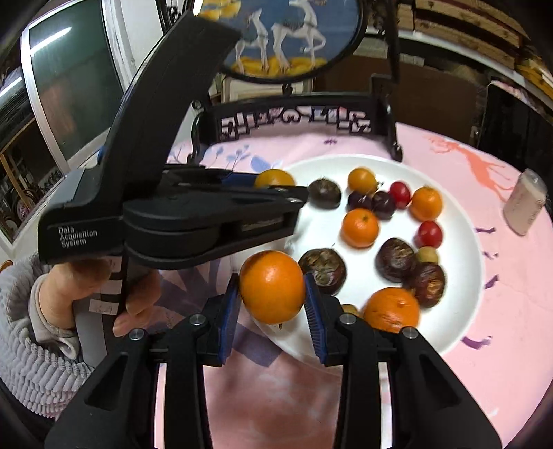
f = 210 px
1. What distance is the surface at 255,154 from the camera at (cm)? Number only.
35.3
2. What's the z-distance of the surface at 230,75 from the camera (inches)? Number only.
11.8
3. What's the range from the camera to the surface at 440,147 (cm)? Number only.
31.8
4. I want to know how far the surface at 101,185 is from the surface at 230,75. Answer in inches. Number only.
13.9
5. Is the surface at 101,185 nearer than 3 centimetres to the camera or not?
no
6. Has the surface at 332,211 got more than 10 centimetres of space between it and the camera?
yes
